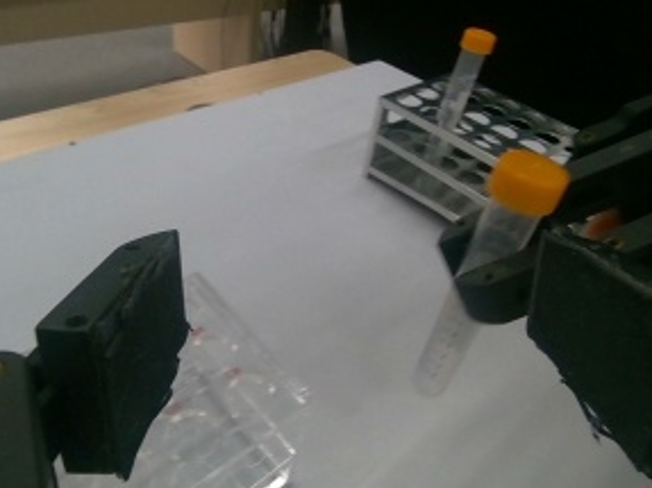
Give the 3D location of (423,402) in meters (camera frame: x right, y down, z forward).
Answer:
(0.052, 0.086, 0.265)

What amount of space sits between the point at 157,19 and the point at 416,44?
32.47 inches

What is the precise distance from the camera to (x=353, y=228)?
37.1 cm

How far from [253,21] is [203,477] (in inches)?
71.54

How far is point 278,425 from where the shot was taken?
6.67 inches

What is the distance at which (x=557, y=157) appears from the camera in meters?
0.35

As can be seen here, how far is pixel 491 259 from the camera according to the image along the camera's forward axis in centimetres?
16.3

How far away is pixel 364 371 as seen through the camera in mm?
275

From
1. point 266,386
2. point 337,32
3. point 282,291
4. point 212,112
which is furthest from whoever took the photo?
point 337,32

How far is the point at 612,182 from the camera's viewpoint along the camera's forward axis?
6.87 inches

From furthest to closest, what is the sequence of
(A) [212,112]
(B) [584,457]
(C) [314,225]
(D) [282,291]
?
(A) [212,112]
(C) [314,225]
(D) [282,291]
(B) [584,457]

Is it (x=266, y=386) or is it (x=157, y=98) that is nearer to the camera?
(x=266, y=386)

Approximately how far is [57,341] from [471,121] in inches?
13.79

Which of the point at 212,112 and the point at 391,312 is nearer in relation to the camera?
the point at 391,312

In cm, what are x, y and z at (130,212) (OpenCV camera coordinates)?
(-14.0, -2.3, 34.7)

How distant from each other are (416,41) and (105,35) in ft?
5.54

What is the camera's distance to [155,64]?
7.096 ft

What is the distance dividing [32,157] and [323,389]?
0.29 metres

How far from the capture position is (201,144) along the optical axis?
0.43 metres

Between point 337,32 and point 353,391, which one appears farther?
point 337,32

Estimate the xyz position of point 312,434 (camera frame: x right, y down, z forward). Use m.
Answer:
(-0.007, 0.095, 0.242)

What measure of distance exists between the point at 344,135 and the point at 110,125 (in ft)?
0.74

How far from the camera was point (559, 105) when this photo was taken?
3.566 feet
